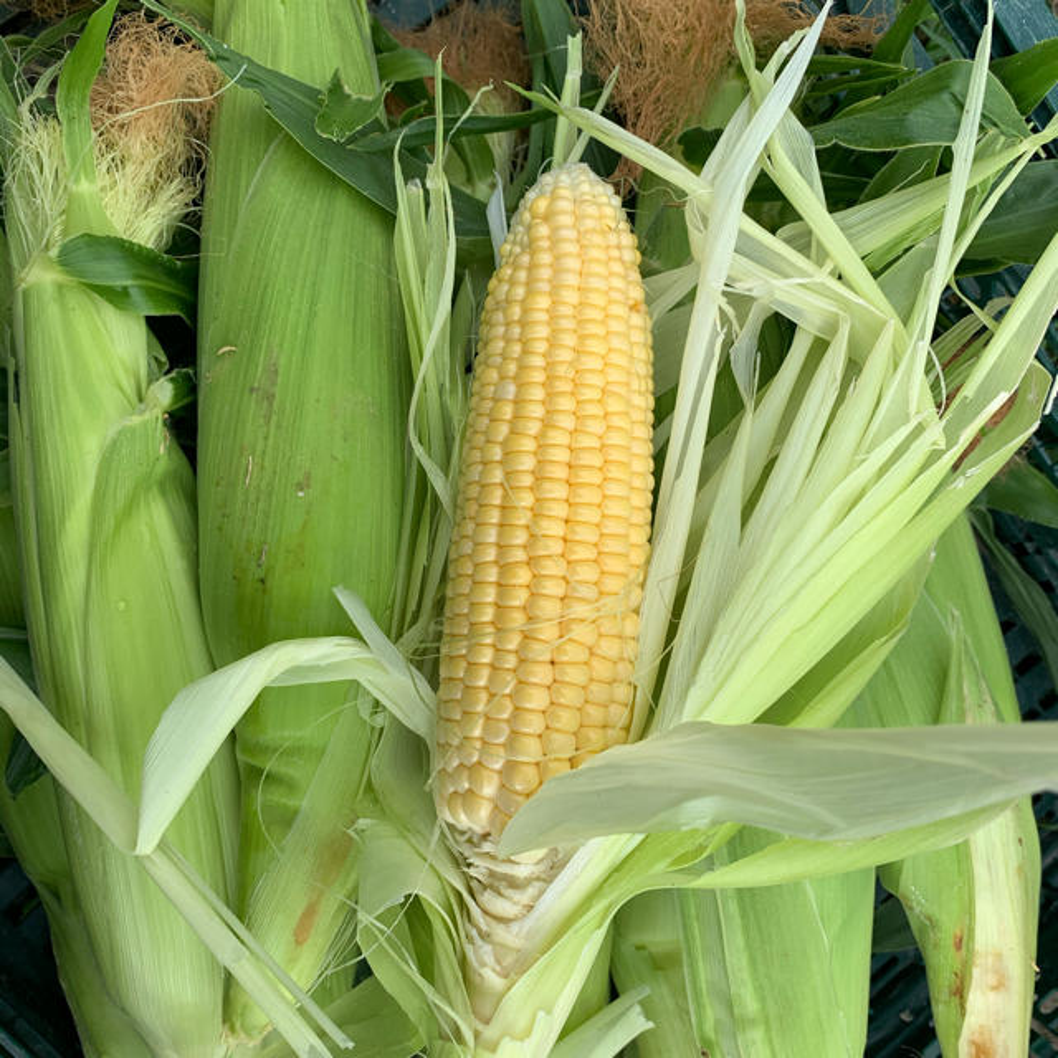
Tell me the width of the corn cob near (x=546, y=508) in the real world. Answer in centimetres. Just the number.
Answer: 4.9
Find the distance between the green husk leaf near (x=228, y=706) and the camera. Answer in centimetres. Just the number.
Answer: 39.6
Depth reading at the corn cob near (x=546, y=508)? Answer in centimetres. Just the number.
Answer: 42.0
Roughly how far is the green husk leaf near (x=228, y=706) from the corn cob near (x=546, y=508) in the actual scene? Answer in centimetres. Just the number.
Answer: 9.6
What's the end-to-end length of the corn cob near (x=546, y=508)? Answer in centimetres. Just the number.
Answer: 17.9
